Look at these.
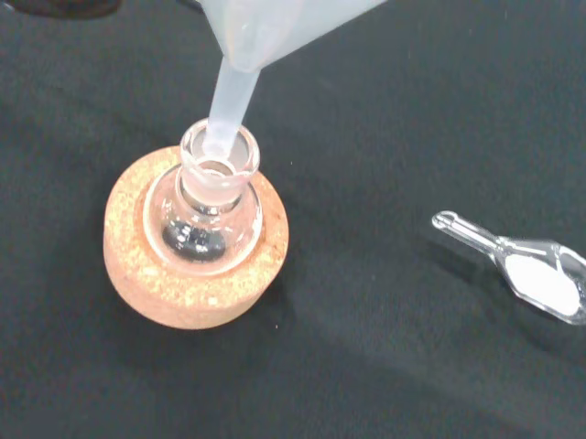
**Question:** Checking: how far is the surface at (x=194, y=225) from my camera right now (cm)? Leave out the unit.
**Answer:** 22.4

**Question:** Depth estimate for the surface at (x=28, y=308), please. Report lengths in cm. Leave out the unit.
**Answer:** 22.8

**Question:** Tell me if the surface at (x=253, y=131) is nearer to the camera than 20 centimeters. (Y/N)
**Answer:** N.

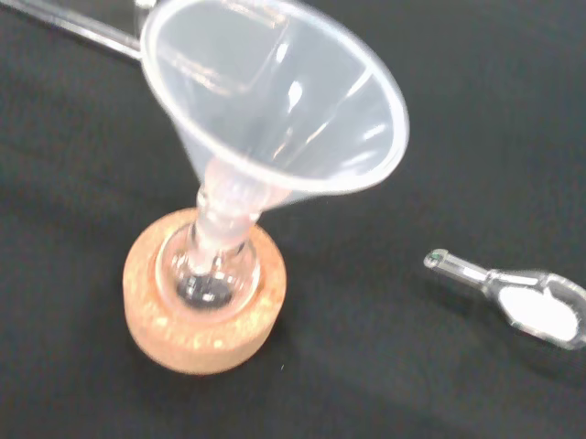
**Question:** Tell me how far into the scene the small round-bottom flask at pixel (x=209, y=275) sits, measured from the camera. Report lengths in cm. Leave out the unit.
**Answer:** 25.6

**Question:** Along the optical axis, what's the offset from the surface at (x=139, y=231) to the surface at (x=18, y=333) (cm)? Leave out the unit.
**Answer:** -4.5

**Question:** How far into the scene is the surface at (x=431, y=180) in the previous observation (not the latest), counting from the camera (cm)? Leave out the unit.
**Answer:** 33.5

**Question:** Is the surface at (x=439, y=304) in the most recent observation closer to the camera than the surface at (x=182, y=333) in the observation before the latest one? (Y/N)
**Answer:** N.

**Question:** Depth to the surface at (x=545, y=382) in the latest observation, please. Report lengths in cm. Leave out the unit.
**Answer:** 31.6

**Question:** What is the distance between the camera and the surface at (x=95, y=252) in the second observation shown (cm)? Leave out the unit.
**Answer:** 29.7

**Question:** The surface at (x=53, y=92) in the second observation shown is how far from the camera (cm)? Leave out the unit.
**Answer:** 35.2

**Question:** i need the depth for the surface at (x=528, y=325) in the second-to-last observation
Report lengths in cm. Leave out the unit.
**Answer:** 30.9

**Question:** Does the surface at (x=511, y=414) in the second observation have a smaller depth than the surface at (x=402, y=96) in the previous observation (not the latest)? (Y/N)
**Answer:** Y.

